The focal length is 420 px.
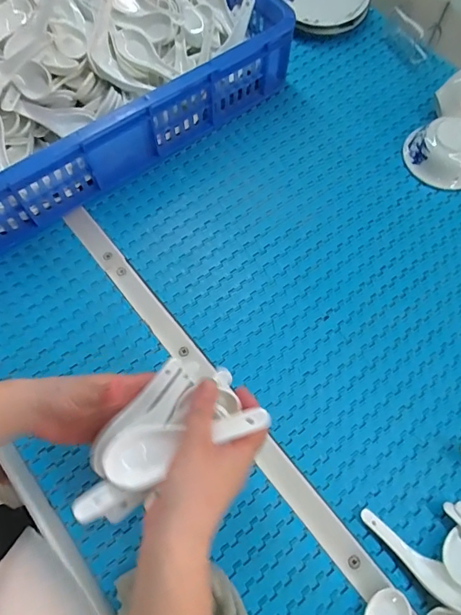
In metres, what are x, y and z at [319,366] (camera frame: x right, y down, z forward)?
(0.104, 0.069, 0.491)

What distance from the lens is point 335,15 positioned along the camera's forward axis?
70.4cm

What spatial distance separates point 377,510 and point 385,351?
17.4cm

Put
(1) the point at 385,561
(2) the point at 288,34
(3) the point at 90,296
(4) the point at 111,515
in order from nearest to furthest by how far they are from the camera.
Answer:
(4) the point at 111,515
(1) the point at 385,561
(3) the point at 90,296
(2) the point at 288,34

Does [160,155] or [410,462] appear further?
[160,155]

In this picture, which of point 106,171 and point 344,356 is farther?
point 106,171

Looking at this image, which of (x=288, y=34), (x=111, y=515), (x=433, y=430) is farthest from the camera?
(x=288, y=34)

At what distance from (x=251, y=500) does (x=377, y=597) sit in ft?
0.472

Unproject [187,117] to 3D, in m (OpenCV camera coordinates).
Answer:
(-0.060, -0.265, 0.602)

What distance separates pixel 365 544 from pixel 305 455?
0.102 meters

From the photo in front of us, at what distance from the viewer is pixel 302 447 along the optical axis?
1.492 ft

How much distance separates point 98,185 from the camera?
57.9cm

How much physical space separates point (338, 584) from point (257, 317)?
28.9 centimetres

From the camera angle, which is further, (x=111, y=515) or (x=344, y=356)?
(x=344, y=356)

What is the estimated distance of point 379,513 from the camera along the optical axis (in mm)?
426

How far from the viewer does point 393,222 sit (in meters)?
0.567

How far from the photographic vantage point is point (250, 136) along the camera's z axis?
630 millimetres

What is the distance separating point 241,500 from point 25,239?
1.369 feet

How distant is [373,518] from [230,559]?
0.149m

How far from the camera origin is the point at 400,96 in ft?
2.154

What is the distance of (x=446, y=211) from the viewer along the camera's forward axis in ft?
1.880

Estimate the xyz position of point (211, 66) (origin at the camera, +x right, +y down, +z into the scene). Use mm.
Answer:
(-23, -304, 547)

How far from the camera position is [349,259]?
0.545 metres
